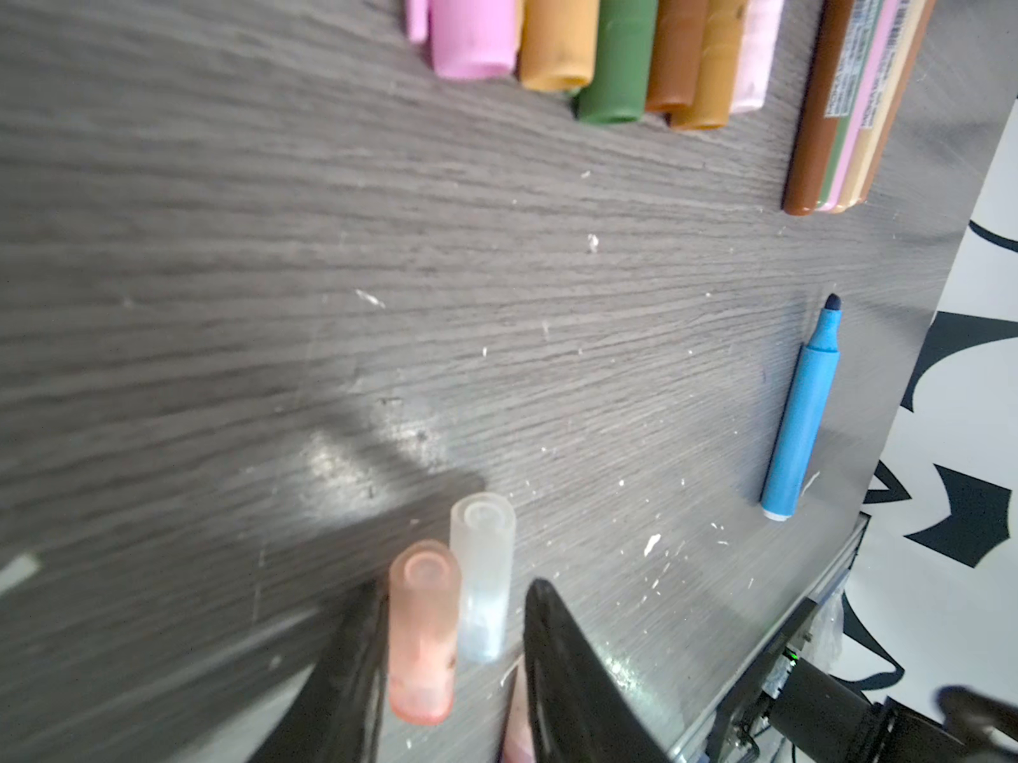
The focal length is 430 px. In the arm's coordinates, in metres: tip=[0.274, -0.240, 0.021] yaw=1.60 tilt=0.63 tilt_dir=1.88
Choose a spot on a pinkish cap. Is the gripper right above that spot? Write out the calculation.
Pinkish cap: at (422, 634)
Going straight down, the gripper lands at: (449, 611)
Gap right in the image ≈ -0.007 m
Gap up in the image ≈ -0.002 m
Image right, in the arm's axes = (cos(yaw), sin(yaw)) = (cos(1.60), sin(1.60)) = (-0.029, 1.000)
Image up, in the arm's axes = (-sin(yaw), cos(yaw)) = (-1.000, -0.029)
Move = gap right × image right + gap up × image up = -0.007 × (-0.029, 1.000) + (-0.002) × (-1.000, -0.029) = (0.002, -0.007) m
New position = tip + move = (0.274, -0.240) + (0.002, -0.007) = (0.276, -0.247) m
Distance to move = √(0.002² + (-0.007)²) = 0.007 m
Lined up (within 0.02 m)? 0.007 < 0.02, so yes
